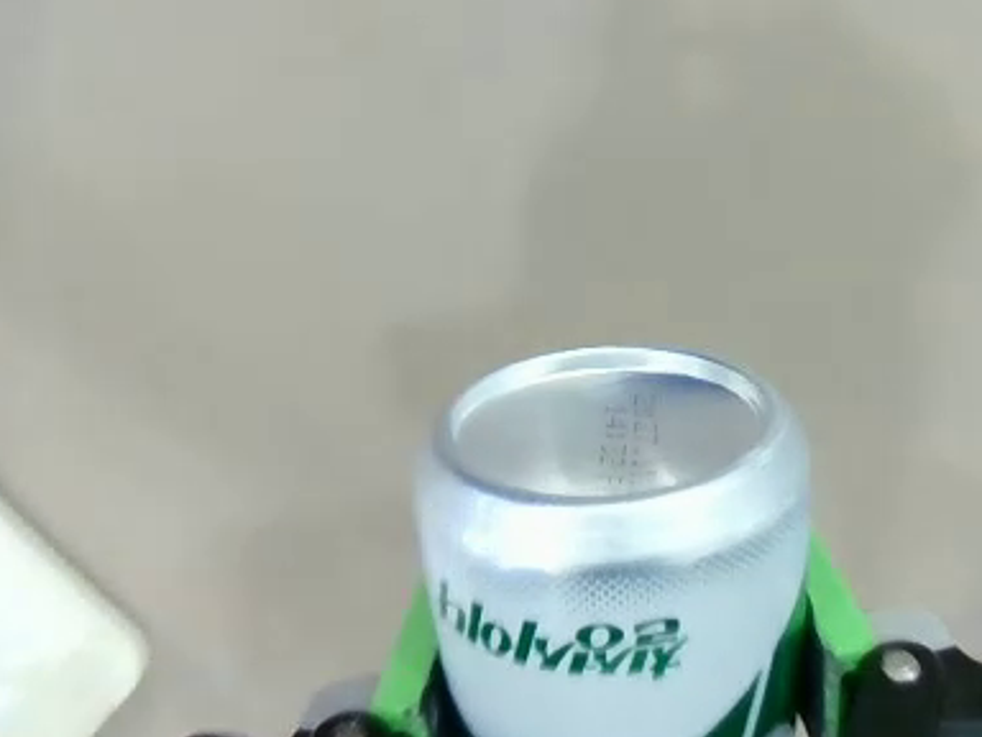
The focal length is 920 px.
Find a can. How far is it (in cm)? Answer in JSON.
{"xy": [617, 513], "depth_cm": 9.6}
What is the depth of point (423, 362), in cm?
26.7
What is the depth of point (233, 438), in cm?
27.5
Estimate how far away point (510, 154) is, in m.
0.250
